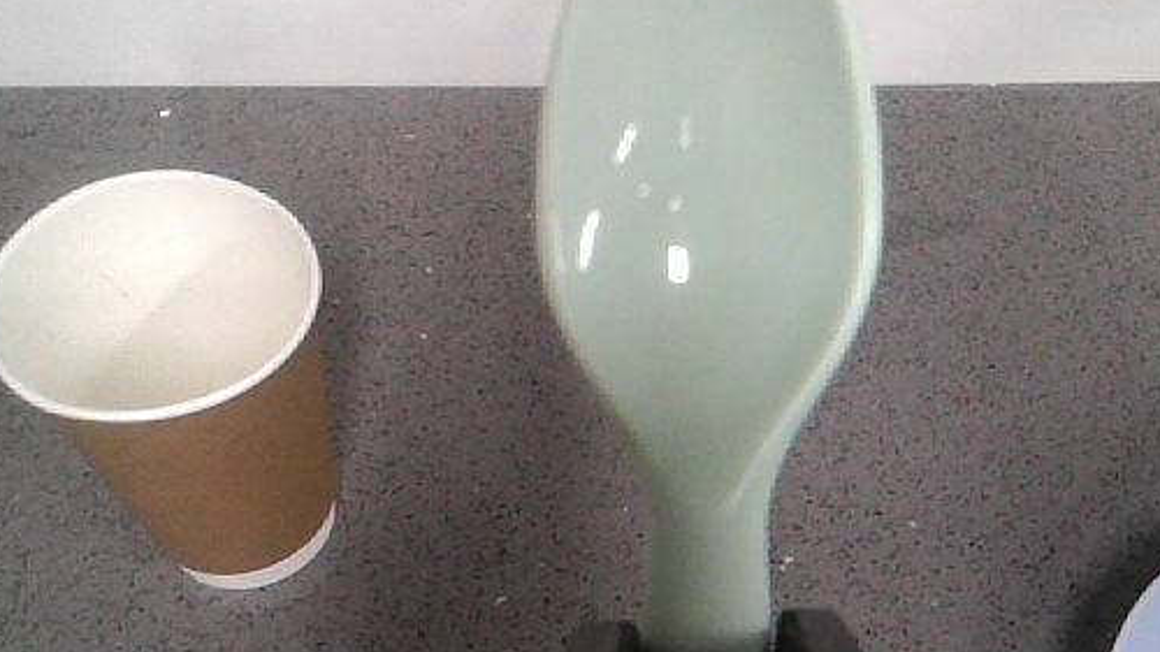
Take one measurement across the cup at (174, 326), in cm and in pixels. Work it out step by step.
Physical size ~ 12.7 cm
Edge pixels: (55, 202), (334, 493)
Apparent size = sqrt((334 - 55)**2 + (493 - 202)**2) = 403 px
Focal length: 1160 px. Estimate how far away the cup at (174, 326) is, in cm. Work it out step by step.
Distance = focal length * physical size / apparent size = 1160 * 12.7 / 403 = 36.6 cm
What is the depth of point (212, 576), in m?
0.40
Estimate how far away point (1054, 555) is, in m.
0.46
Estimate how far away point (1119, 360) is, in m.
0.52
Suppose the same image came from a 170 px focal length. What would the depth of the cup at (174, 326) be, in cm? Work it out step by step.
Distance = focal length * physical size / apparent size = 170 * 12.7 / 403 = 5.4 cm
